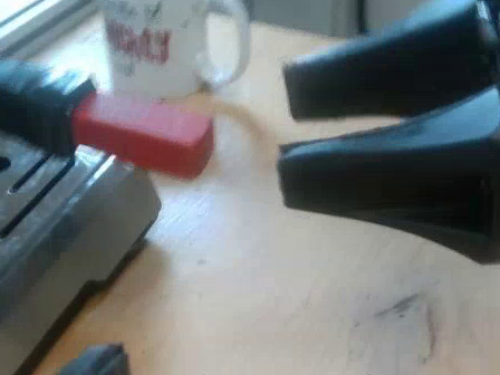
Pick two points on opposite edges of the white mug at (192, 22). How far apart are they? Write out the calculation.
True size ≈ 10.7 cm
Edge pixels: (105, 22), (248, 22)
Apparent size = 248 - 105 = 143 px
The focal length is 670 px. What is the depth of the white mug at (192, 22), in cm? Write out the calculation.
Depth = focal length × true size / apparent size = 670 × 10.7 / 143 = 50.1 cm
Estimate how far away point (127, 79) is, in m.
0.536
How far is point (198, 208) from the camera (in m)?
0.443
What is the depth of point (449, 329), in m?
0.376
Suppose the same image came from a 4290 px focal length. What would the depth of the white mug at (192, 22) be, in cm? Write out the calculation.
Depth = focal length × true size / apparent size = 4290 × 10.7 / 143 = 321.0 cm
